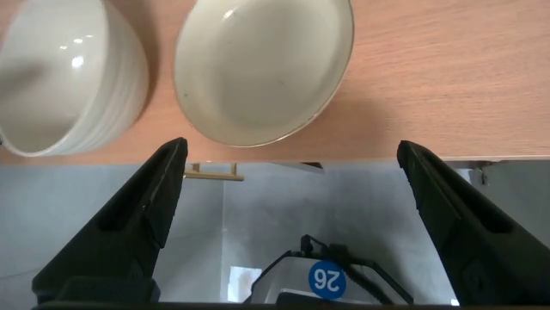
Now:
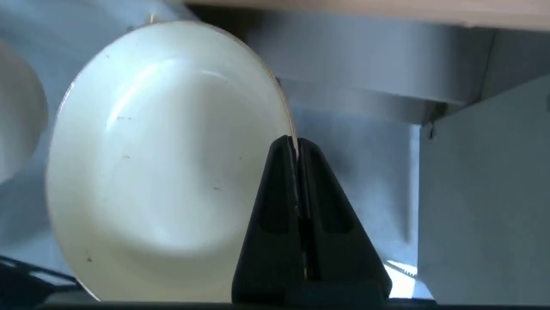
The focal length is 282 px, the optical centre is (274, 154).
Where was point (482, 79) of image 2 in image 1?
hidden
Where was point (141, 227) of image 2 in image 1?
out of view
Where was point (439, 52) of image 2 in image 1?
hidden
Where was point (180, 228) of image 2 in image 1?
out of view
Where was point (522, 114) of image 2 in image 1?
out of view
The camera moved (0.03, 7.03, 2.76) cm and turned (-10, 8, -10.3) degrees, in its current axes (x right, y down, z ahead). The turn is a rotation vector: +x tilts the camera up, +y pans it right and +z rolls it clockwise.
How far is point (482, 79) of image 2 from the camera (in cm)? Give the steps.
Same point in image 1: hidden, so can't triangulate
Depth by eye ≈ 47.1 cm
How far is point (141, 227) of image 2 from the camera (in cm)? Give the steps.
Same point in image 1: out of view, so can't triangulate
Depth by eye ≈ 18.4 cm
